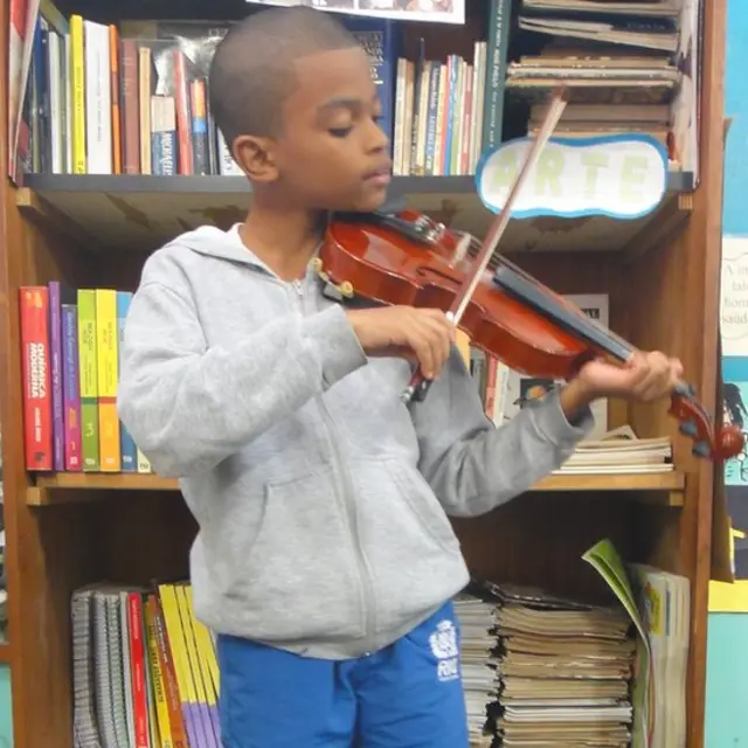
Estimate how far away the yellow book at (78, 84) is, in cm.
109.9
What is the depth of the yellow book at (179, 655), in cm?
119.6
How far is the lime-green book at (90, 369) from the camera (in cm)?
110.1
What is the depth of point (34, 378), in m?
1.085
